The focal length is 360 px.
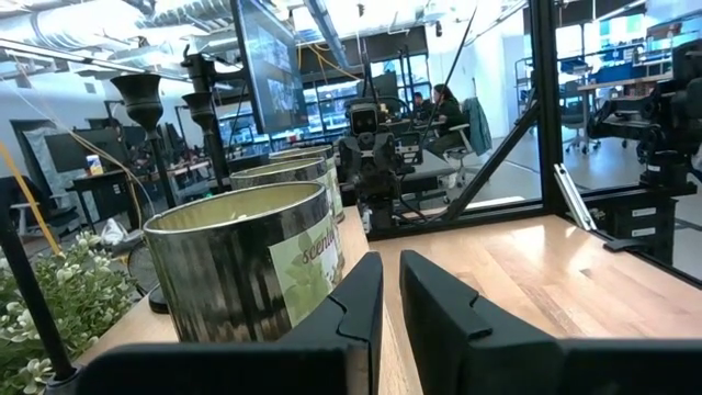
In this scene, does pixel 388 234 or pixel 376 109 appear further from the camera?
pixel 388 234

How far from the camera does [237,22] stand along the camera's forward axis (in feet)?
2.97

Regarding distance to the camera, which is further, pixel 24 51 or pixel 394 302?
pixel 24 51

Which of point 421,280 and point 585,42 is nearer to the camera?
point 421,280

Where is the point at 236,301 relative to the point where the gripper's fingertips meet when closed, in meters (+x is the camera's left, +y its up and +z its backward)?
(0.052, -0.017, -0.016)

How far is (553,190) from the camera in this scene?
713 millimetres

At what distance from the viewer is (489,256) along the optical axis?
0.59 metres

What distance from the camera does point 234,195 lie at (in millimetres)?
191

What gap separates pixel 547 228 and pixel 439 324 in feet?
2.25

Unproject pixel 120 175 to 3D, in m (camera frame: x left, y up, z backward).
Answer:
(2.199, 0.243, -3.308)

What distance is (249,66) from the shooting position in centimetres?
92.9

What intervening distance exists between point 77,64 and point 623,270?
5.22 meters

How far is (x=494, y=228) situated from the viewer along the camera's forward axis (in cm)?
71.3

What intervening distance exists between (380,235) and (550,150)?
0.38m

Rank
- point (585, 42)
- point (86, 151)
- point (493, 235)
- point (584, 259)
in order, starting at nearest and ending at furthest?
point (584, 259)
point (493, 235)
point (86, 151)
point (585, 42)

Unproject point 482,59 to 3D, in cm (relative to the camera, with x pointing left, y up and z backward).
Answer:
(-161.7, 178.0, -445.5)

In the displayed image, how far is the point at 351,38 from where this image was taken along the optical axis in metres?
4.47

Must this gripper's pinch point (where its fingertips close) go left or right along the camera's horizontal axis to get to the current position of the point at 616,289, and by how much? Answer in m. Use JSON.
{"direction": "right", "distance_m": 0.319}

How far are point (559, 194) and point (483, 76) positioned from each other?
4.25 meters

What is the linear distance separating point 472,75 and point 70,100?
4724 mm

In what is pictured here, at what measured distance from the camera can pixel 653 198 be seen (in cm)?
69.4

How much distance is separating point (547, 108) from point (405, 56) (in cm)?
417.1

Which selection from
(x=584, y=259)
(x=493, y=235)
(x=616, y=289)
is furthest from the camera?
(x=493, y=235)

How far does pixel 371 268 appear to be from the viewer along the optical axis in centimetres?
9.1

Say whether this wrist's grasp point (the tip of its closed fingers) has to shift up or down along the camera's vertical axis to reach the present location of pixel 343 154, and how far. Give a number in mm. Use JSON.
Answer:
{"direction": "up", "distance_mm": 95}

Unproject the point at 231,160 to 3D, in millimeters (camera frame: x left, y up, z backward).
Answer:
(367, 121, -1068)

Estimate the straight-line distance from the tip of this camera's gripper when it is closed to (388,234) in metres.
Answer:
0.66
